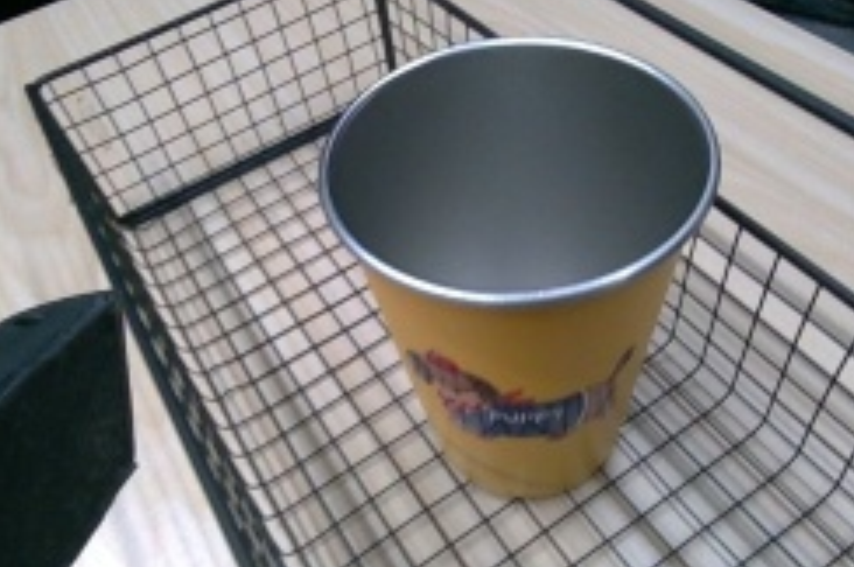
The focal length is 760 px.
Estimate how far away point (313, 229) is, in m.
0.315
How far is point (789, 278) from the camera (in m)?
0.273
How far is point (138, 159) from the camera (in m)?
0.364
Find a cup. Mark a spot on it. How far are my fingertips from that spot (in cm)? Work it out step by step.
Where the fingertips would meet: pixel (482, 303), depth ≈ 11.2 cm
Cup: pixel (519, 162), depth ≈ 21.2 cm
Ahead = object depth − fingertip depth = 21.2 − 11.2 = 10.0 cm
Right of the fingertips ≈ 1.8 cm
Down from the fingertips ≈ -3.3 cm
Total distance = √(ahead² + right² + down²) = √(10.0² + 1.8² + (-3.3)²) = 10.7 cm
